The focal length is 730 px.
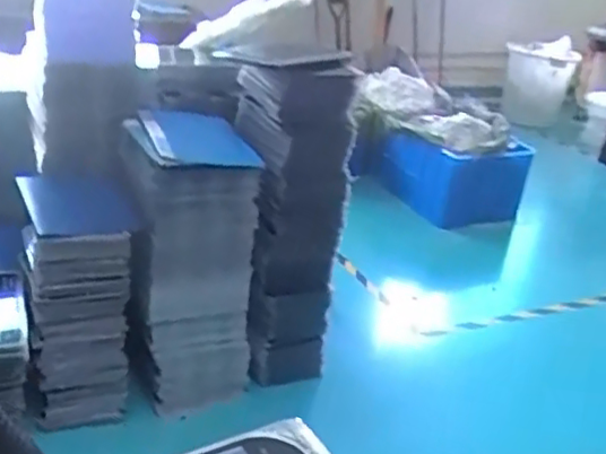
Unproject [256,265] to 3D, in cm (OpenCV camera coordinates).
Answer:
(-11.9, 9.9, 184.9)

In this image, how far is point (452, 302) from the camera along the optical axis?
8.765 feet

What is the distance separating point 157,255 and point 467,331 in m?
1.282

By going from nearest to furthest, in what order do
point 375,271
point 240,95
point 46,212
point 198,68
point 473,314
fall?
point 46,212 → point 240,95 → point 198,68 → point 473,314 → point 375,271

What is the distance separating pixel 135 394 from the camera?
187.2 cm

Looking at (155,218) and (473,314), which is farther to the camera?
(473,314)

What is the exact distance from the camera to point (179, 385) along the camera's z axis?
184.9 centimetres

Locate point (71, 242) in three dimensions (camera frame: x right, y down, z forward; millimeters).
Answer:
(-507, 33, 1599)

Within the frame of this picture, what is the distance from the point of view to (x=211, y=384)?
1895 mm

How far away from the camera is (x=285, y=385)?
2066 millimetres

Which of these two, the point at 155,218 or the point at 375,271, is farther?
the point at 375,271

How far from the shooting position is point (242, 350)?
187.7 centimetres

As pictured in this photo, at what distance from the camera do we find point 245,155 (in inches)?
68.97

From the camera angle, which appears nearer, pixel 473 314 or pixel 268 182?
pixel 268 182

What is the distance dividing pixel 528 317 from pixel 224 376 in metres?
1.216

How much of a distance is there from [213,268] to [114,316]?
0.272 m

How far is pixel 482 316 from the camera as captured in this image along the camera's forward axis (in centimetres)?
257.0

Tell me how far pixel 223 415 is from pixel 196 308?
428 mm

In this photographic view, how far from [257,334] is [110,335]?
391 millimetres

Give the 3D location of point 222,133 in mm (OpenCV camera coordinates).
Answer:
(-198, -229, 1791)

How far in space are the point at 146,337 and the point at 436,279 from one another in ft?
4.423

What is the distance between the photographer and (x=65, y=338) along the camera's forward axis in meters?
1.783

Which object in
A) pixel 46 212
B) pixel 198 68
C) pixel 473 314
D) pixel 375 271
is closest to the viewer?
pixel 46 212
